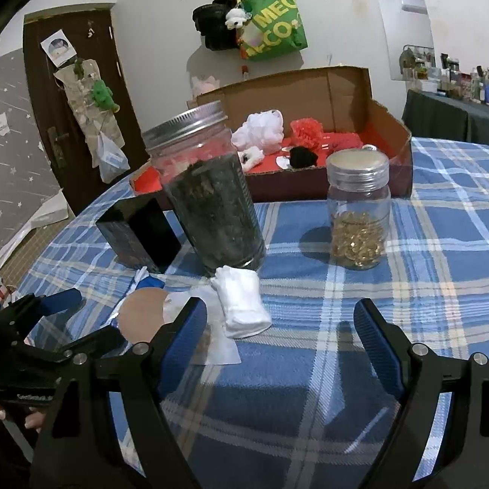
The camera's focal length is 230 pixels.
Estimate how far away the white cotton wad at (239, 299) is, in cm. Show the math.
Real size: about 2.6 cm
Endpoints: (221, 305), (259, 294)
Size in the image = sqrt((259 - 221)^2 + (305 - 294)^2) = 40 px
Distance from the camera = focal length * real size / size in the image = 230 * 2.6 / 40 = 14.9 cm
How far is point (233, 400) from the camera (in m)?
0.105
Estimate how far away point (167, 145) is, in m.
0.110
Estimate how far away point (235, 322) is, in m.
0.130
